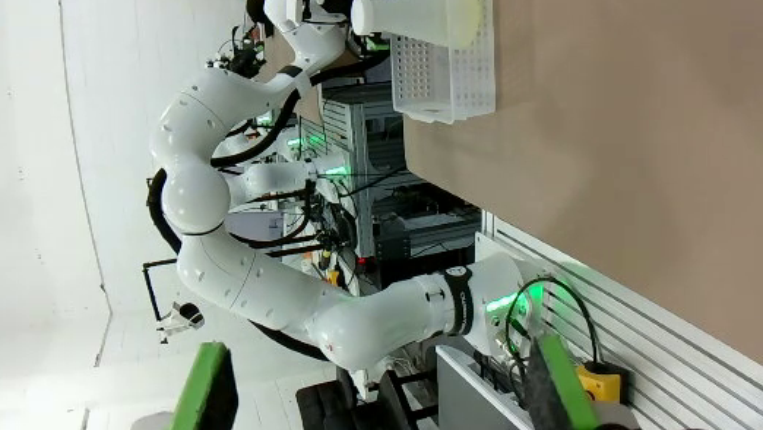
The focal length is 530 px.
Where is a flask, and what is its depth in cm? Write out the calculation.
Pixel: (436, 8)
Opposite edges: (351, 14), (483, 14)
Span in the image = 483 - 351 = 132 px
Actual span ~ 17.9 cm
Depth = focal length * actual span / span in the image = 530 * 17.9 / 132 = 71.9 cm
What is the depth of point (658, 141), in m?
0.448
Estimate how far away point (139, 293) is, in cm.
405.1
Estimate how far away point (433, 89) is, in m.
0.869
